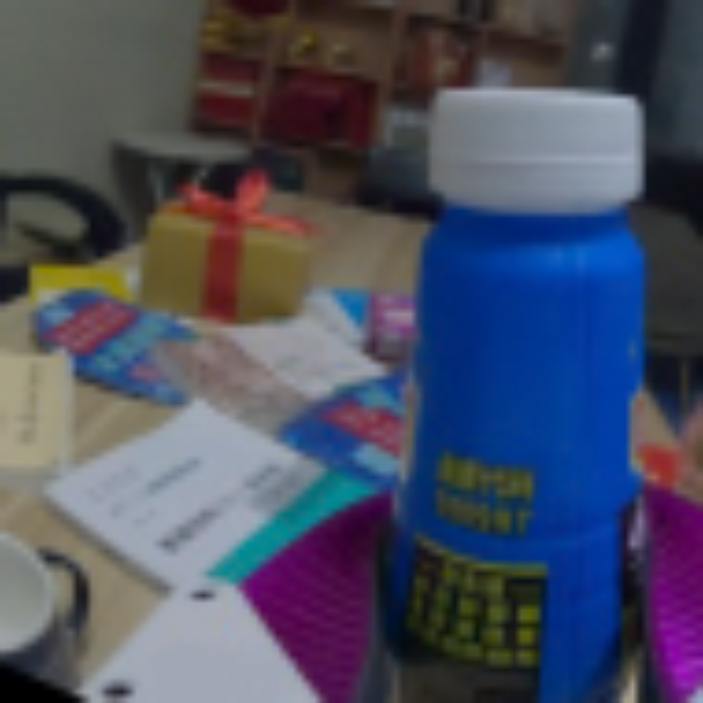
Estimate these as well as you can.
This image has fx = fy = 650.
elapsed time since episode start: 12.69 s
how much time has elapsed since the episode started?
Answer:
12.69 s
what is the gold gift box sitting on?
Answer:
the wooden table
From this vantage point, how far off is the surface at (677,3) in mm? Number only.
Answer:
2708
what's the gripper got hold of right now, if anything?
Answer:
It looks to be holding a blue bottle with a white lid between its purple ribbed fingers.
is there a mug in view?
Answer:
Yes, part of a mug is visible at the left edge.
